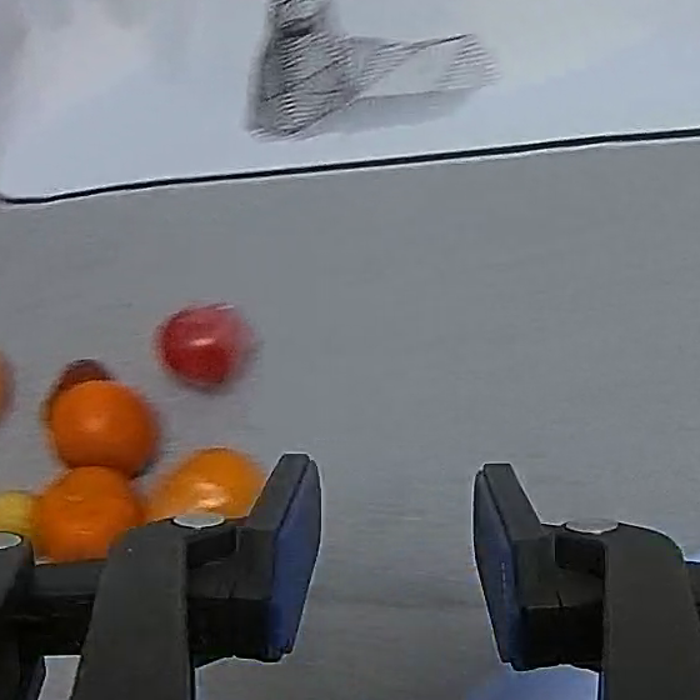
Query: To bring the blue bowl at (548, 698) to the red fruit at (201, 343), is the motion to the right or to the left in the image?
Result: left
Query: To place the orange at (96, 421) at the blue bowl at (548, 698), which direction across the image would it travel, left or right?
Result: right
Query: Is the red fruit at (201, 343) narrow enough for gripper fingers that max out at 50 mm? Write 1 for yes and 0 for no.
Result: 1
